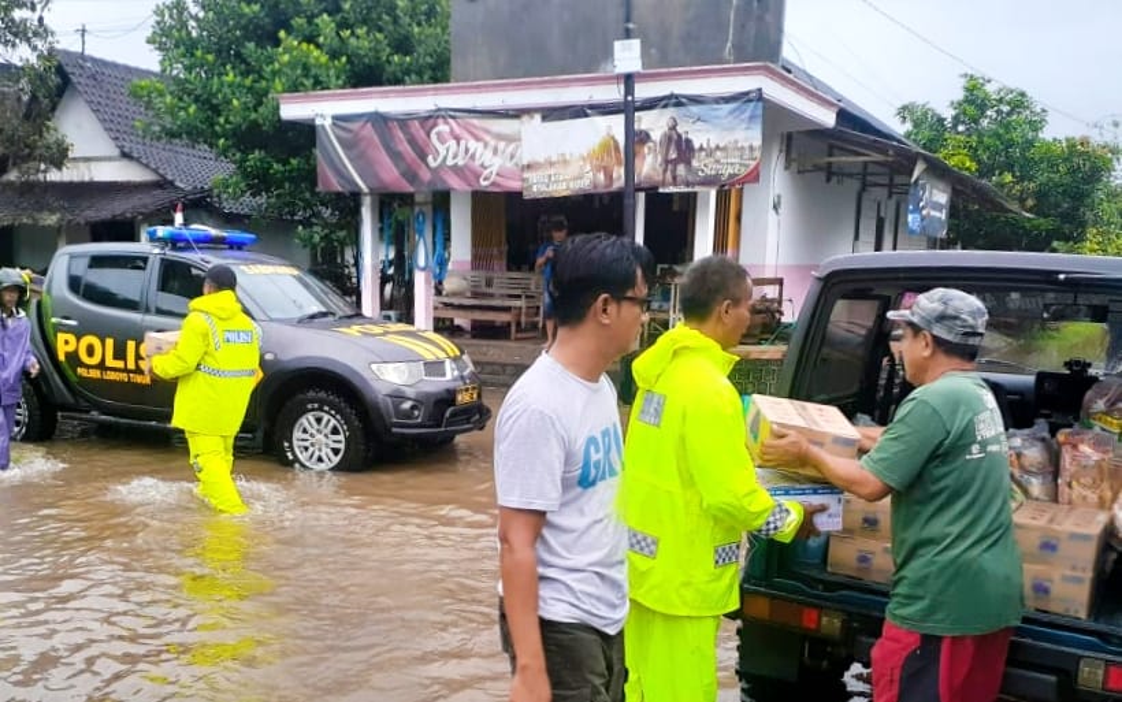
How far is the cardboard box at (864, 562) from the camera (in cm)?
305.3
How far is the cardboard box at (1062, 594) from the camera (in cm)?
274.6
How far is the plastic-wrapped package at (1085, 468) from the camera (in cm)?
308.0
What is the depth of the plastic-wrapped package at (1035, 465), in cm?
318.6
